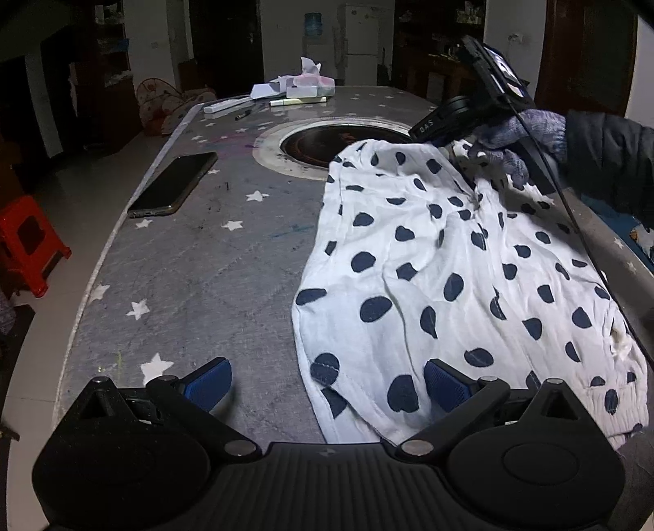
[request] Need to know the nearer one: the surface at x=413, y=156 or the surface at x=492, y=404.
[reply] The surface at x=492, y=404 is nearer.
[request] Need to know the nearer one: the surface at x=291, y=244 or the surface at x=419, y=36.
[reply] The surface at x=291, y=244 is nearer.
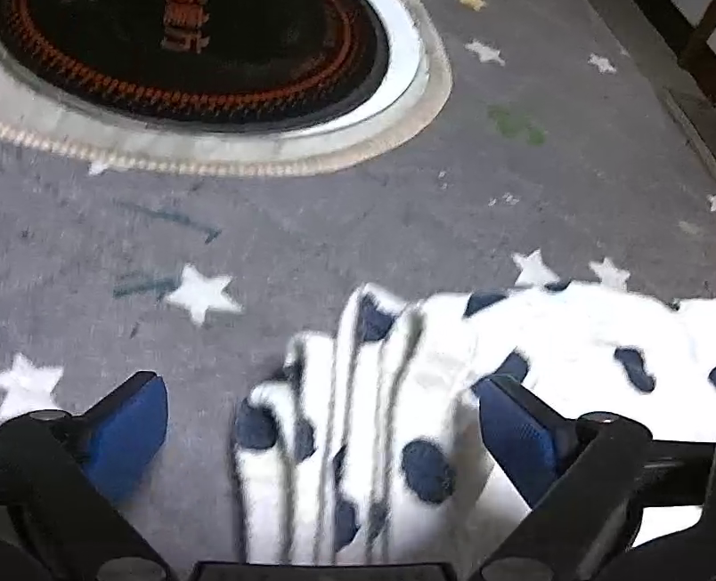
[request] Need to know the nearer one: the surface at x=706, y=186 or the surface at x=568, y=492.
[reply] The surface at x=568, y=492 is nearer.
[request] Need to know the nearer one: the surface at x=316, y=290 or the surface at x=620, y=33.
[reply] The surface at x=316, y=290 is nearer.
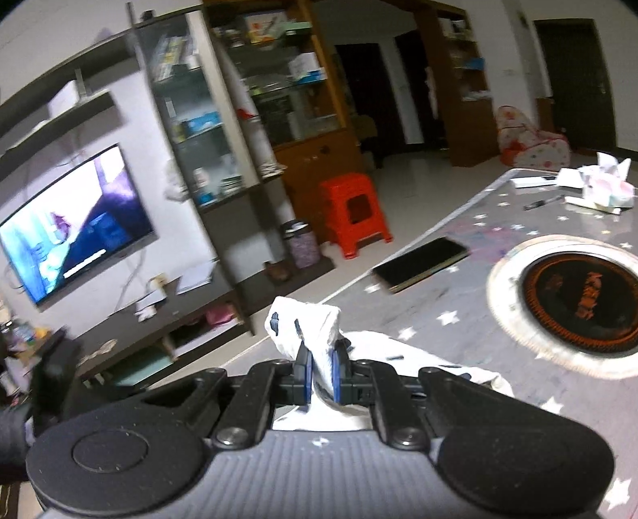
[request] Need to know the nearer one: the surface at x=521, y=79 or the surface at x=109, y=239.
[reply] The surface at x=109, y=239 is nearer.
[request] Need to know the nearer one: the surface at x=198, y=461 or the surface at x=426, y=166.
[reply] The surface at x=198, y=461 is nearer.
